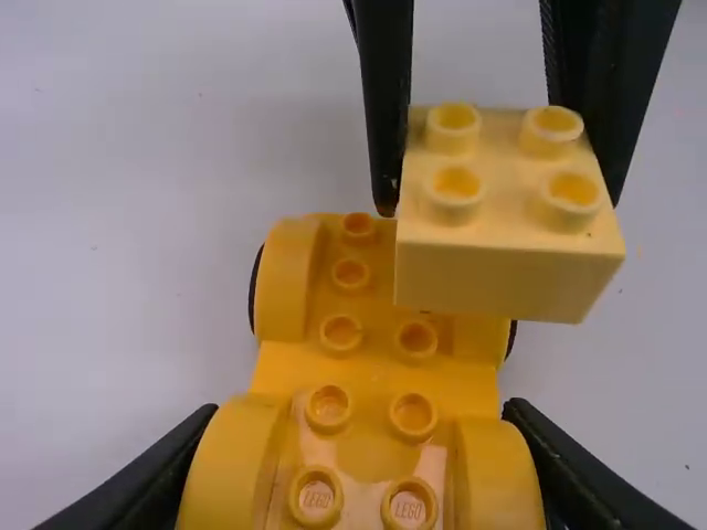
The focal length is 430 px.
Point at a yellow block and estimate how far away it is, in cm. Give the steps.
Location: (509, 232)
Opposite edges: (399, 204), (615, 218)
Size in pixels = √((615 − 399)² + (218 − 204)²) = 216 px
Real size ≈ 3.2 cm
Distance from the camera = focal length × real size / size in pixels = 430 × 3.2 / 216 = 6.4 cm
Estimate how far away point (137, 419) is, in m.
0.104
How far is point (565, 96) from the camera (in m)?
0.090
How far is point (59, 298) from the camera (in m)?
0.125
